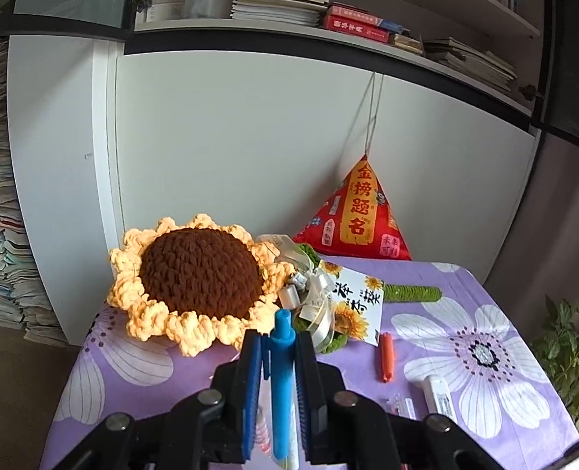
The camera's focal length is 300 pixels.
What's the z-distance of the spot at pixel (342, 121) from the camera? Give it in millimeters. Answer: ~570 millimetres
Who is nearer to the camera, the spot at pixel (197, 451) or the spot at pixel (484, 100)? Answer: the spot at pixel (197, 451)
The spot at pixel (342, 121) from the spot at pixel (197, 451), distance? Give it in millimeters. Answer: ~601 millimetres
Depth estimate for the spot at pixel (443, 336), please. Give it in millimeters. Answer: ~343 millimetres
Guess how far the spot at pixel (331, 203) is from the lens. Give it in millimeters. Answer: ~572 millimetres
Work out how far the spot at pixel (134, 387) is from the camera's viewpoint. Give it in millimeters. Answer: ~224 millimetres
